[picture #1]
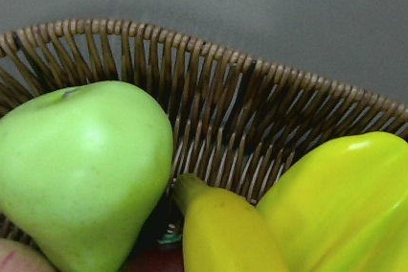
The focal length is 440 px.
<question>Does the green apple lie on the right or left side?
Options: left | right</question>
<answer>left</answer>
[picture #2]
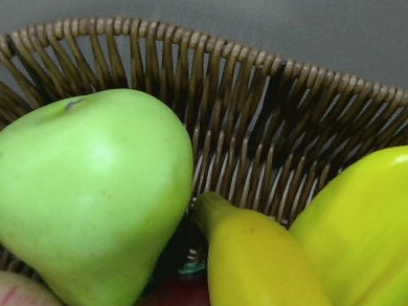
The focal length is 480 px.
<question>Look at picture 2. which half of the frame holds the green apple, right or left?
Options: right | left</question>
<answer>left</answer>
